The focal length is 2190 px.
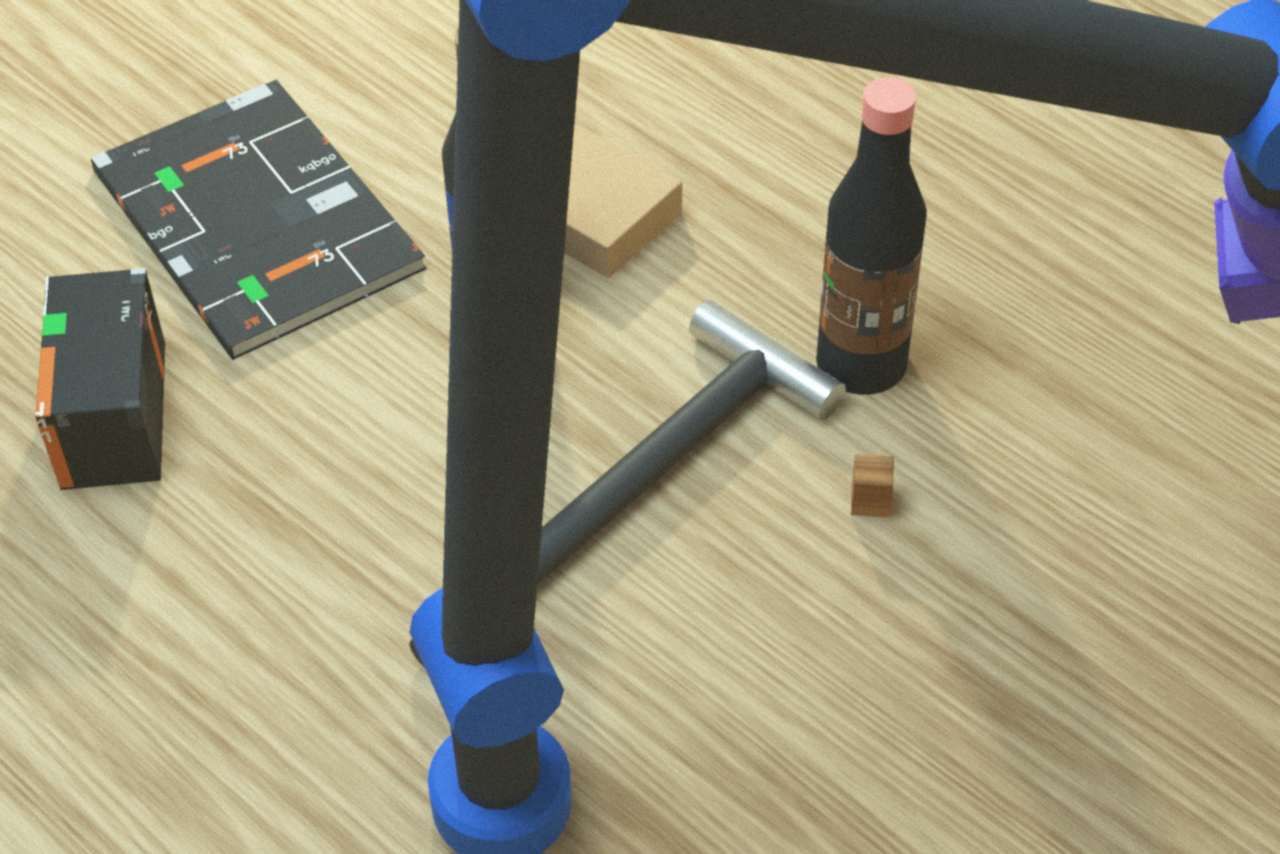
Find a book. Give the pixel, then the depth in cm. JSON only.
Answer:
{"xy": [257, 217], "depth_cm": 150.6}

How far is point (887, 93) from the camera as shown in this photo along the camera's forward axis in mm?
1259

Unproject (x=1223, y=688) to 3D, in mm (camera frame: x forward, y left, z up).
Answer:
(1272, -339, -152)

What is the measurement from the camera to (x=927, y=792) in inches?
48.41

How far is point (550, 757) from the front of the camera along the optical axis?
120.6 centimetres

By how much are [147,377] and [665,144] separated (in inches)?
16.64

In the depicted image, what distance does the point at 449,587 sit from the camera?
3.442 feet

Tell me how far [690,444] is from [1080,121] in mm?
424

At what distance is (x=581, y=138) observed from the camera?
1529 millimetres

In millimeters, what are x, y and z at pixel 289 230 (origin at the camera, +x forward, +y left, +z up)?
(1498, 240, 135)

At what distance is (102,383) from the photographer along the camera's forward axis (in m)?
1.332

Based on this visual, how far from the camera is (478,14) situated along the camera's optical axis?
2.493 feet

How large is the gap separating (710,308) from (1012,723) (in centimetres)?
34.6

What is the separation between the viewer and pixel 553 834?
1.201 metres

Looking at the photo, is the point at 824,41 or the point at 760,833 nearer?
the point at 824,41

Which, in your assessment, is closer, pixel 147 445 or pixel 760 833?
pixel 760 833

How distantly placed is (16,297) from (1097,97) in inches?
32.67

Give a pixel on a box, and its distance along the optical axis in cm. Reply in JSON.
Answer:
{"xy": [101, 379], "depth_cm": 133.4}
